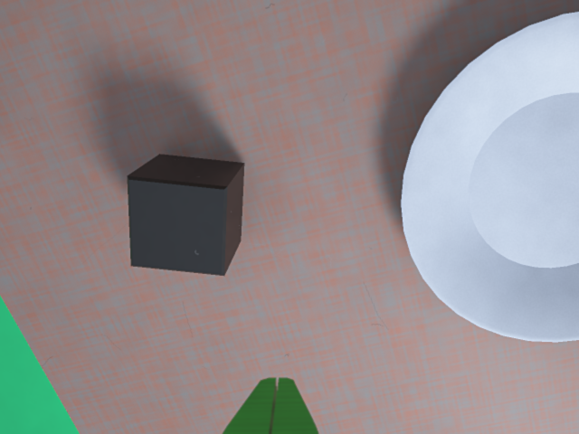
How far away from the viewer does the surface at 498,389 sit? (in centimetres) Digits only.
27.8
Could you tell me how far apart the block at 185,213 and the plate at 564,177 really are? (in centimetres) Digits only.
17.8
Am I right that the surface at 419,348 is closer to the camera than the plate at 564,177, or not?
no
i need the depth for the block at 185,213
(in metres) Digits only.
0.212
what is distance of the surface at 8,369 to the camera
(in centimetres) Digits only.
112.7
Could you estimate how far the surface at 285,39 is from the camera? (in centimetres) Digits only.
22.3
